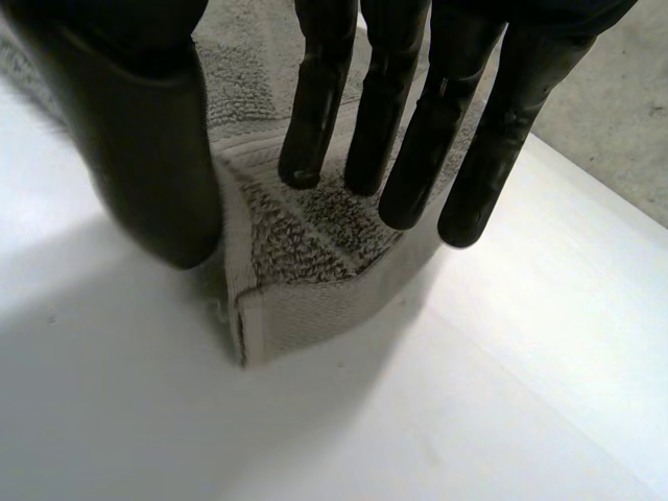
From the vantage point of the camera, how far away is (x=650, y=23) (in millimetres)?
497

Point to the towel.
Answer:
[303,261]

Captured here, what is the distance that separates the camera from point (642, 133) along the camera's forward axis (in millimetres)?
539

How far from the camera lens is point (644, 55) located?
1.675ft

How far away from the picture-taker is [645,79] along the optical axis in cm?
51.8

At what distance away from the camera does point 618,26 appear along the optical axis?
0.513 meters

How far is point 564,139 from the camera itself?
0.585m

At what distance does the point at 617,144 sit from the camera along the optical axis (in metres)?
0.557

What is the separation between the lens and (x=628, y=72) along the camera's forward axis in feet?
1.717

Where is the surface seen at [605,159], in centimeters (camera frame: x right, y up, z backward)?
(38.5, 12.3, -56.9)

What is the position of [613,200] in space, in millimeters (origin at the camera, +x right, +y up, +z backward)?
(373, 61, -538)

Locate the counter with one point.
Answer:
(470, 396)
